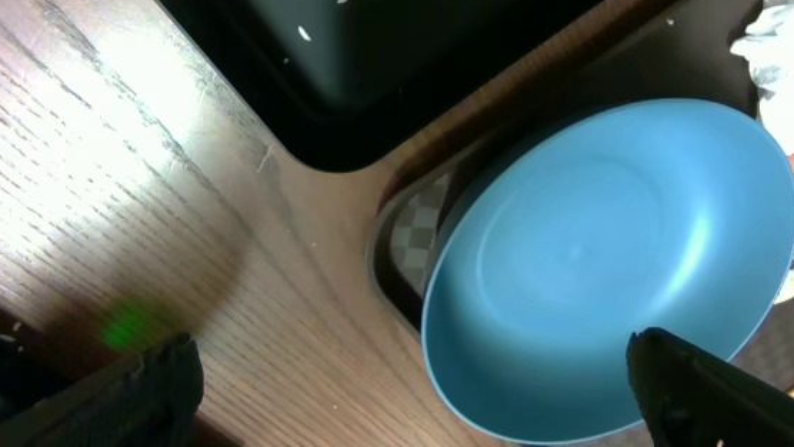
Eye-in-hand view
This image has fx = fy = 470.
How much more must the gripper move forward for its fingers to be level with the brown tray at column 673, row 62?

17.0 cm along the approach axis.

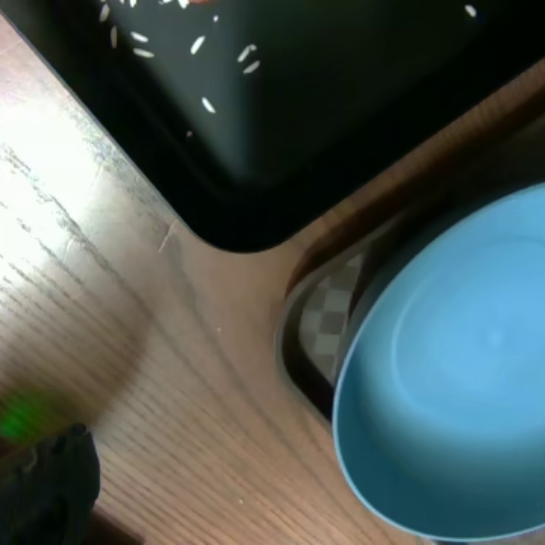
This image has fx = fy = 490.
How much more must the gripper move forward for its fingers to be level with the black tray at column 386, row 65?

14.7 cm along the approach axis.

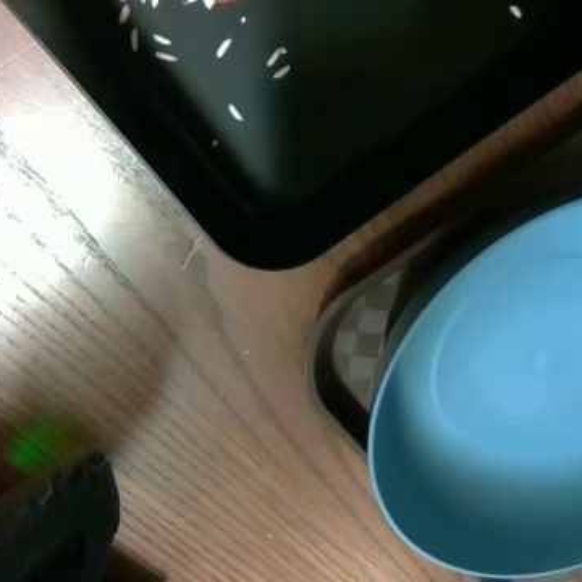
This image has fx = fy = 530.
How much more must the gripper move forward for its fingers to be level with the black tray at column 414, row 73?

14.6 cm along the approach axis.

